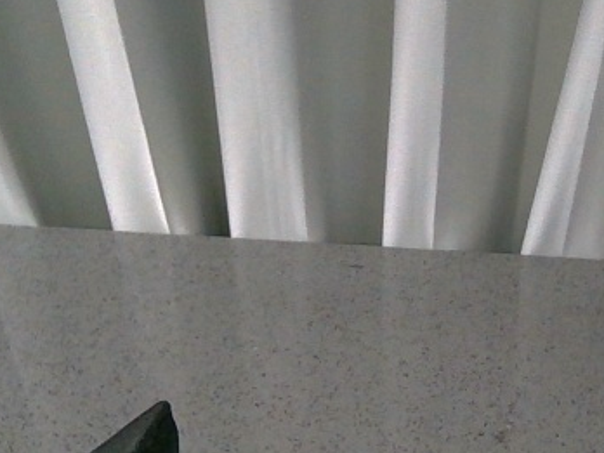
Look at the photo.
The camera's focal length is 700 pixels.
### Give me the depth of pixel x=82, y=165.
730 mm

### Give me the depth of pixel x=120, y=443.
88 mm

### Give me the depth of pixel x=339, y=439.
448 mm

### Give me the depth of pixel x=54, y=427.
477 mm

